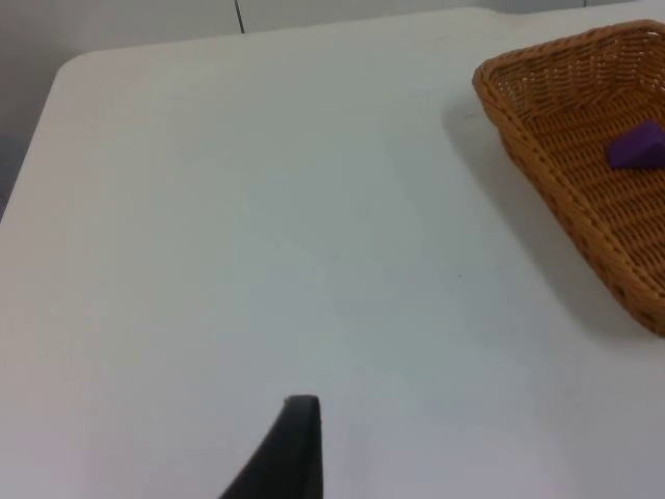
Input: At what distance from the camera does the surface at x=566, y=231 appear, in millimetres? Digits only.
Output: 499
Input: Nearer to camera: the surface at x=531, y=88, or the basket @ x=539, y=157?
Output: basket @ x=539, y=157
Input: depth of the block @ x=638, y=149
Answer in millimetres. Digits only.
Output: 524
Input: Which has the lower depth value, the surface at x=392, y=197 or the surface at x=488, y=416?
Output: surface at x=488, y=416
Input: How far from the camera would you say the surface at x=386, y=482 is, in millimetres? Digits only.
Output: 388
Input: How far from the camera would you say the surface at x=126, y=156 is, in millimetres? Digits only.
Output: 616
